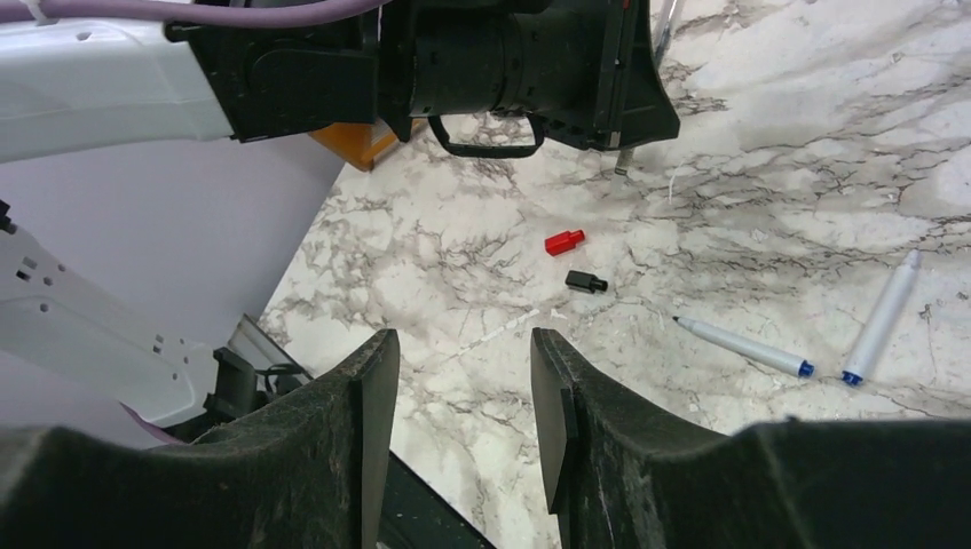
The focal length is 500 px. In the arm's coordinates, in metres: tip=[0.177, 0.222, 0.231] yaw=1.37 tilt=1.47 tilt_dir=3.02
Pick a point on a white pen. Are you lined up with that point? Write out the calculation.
White pen: at (776, 359)
Where the gripper would land if it went straight down: (698, 461)
Offset right in the picture: about 0.060 m
Offset up in the picture: about 0.048 m
Picture right, in the arm's axes = (cos(yaw), sin(yaw)) = (cos(1.37), sin(1.37)) = (0.199, 0.980)
Picture up, in the arm's axes = (-sin(yaw), cos(yaw)) = (-0.980, 0.199)
Move = offset right * picture right + offset up * picture up = 0.060 * (0.199, 0.980) + 0.048 * (-0.980, 0.199) = (-0.035, 0.068) m
Goal = tip + move = (0.177, 0.222) + (-0.035, 0.068) = (0.142, 0.290) m
Distance to move = sqrt((-0.035)^2 + 0.068^2) = 0.076 m
Lined up (within 0.02 m)? 0.076 >= 0.02, so no
